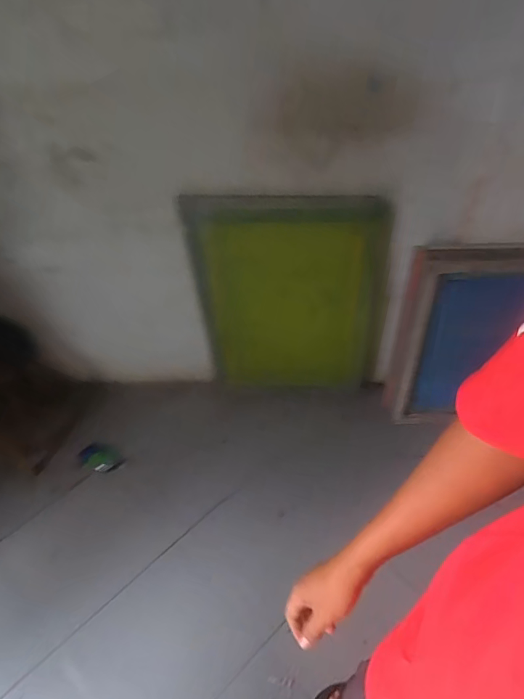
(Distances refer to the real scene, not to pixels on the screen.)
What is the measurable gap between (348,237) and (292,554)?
3.120ft

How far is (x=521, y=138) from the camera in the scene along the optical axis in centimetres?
110.8

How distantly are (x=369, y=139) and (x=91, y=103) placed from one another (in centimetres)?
66.2

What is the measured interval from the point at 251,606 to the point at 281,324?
86.9 centimetres

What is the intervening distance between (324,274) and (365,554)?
1.011 meters

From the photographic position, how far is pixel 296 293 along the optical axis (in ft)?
4.685

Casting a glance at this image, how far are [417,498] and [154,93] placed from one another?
1.151 meters

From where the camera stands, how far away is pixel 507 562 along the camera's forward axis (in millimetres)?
284

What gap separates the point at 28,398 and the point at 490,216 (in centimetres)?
150.0

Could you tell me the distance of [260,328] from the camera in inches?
60.18

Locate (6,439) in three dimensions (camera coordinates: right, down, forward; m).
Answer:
(-0.805, 0.291, 1.497)

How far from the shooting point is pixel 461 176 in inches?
47.85

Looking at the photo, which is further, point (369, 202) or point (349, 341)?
point (349, 341)

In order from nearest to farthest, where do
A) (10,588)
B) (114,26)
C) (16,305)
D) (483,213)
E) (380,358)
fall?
1. (114,26)
2. (483,213)
3. (10,588)
4. (16,305)
5. (380,358)

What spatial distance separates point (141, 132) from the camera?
45.58 inches

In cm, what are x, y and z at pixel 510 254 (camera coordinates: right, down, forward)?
(65.8, -24.9, 119.6)

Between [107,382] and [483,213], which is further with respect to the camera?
[107,382]

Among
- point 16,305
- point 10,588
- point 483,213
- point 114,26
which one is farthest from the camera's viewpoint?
point 16,305

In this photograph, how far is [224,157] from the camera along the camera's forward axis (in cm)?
131.8

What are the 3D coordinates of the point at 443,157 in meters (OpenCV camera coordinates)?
(0.466, -0.485, 1.188)

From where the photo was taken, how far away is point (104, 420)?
1661 mm

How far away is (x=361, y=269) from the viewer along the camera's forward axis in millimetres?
1371

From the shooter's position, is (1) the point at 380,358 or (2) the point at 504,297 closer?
(2) the point at 504,297
